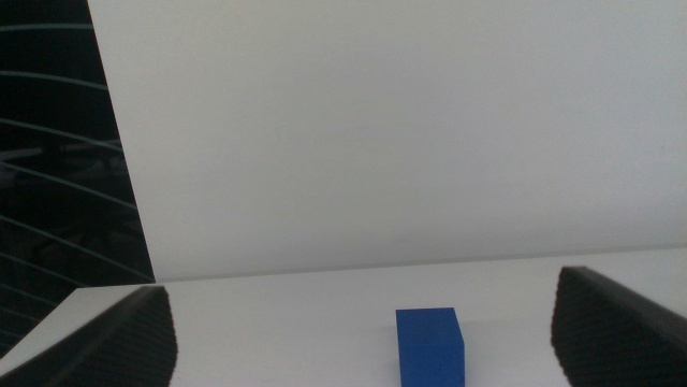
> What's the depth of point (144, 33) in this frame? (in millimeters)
542
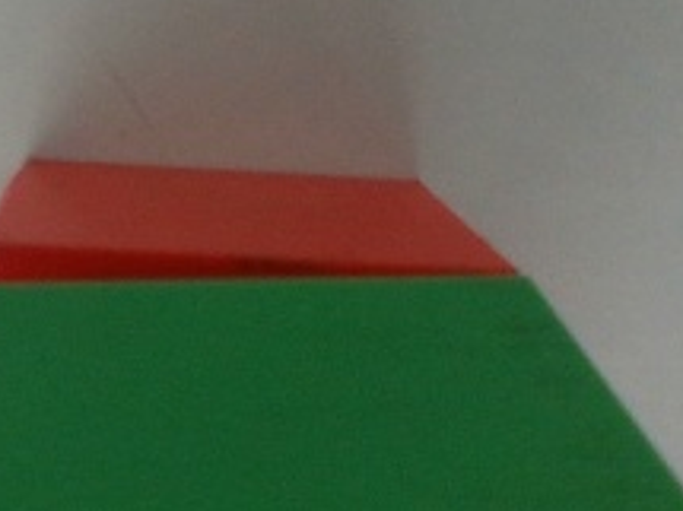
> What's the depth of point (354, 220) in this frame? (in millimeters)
160
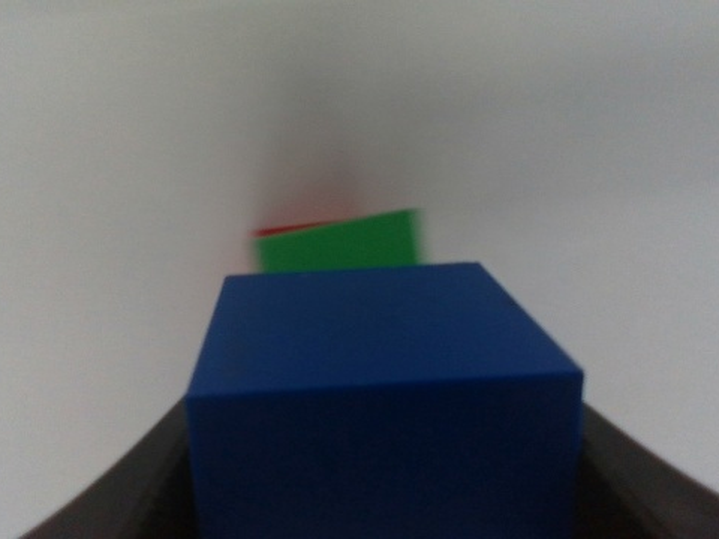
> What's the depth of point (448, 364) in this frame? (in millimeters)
99
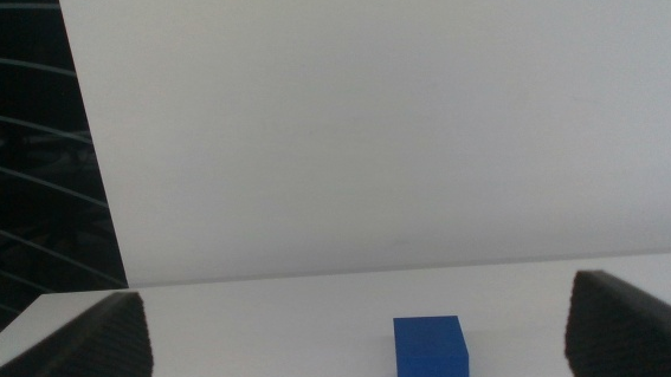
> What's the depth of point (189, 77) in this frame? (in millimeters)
563
